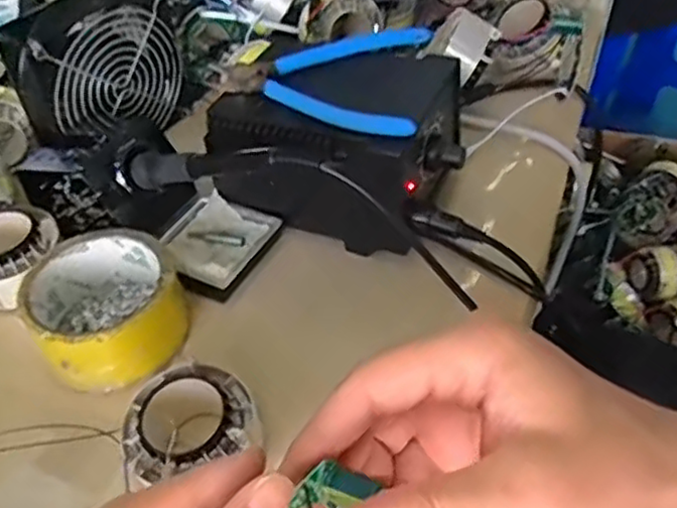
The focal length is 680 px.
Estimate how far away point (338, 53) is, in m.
0.428
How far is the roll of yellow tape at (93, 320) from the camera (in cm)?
40.2
